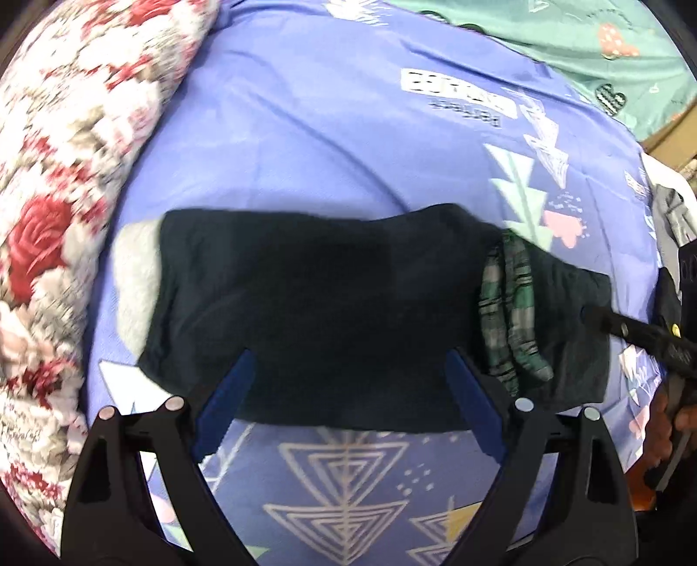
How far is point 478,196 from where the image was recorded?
0.791 ft

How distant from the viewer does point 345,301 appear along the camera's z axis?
181mm

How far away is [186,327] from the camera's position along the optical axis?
15.4cm

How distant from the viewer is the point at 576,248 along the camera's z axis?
25.1 cm

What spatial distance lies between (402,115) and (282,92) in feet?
0.429

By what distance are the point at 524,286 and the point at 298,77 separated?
0.306m

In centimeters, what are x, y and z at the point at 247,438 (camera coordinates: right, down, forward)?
(-7.2, 11.4, 15.6)

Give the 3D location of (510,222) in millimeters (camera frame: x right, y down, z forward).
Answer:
(171, -58, 241)

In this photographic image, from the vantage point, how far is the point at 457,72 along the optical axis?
0.898ft

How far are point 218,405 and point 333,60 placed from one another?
347 mm

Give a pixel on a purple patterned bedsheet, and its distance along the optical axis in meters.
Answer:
[305,144], 0.227 meters

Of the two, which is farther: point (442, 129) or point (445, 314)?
point (442, 129)

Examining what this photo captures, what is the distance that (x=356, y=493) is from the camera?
5.91 inches

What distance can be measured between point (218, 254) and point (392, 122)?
0.695 feet

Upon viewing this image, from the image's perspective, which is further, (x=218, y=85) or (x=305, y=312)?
(x=218, y=85)

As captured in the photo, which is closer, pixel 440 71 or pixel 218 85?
pixel 218 85

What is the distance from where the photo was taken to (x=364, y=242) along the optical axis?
0.187 m

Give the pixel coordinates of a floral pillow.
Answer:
(65, 196)

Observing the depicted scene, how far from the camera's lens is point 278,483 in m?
0.145
